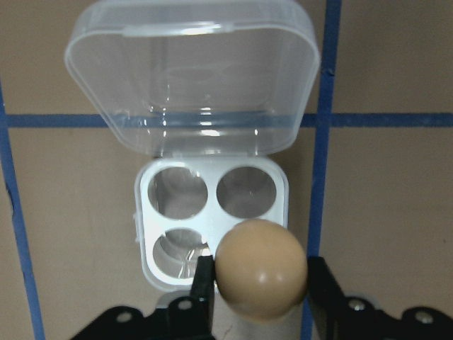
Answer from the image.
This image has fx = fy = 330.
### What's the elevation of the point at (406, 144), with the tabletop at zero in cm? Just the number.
0.0

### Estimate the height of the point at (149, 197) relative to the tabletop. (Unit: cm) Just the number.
3.0

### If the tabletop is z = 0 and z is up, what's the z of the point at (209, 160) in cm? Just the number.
3.1

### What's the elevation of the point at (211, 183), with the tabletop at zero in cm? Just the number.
3.2

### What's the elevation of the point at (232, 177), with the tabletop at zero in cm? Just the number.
1.5

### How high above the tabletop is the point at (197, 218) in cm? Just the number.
2.8

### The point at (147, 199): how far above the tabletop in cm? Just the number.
3.2

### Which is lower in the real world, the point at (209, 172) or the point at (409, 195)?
point at (409, 195)

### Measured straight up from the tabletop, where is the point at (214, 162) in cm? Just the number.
3.1

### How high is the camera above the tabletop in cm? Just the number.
23.2

